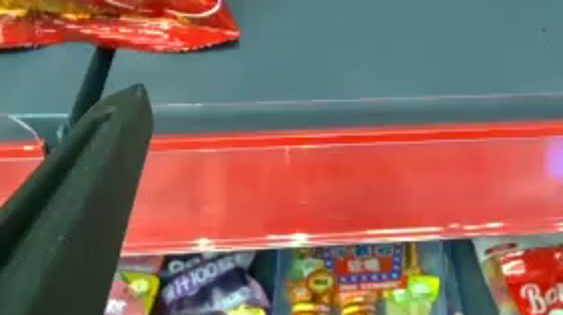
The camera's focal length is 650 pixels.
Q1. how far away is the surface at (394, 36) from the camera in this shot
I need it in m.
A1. ~0.238 m

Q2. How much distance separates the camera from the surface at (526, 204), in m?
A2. ~0.212 m

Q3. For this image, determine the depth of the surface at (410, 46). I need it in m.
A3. ~0.233 m

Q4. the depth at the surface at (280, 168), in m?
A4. ~0.213 m

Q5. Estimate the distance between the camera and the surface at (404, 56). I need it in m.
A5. ~0.229 m

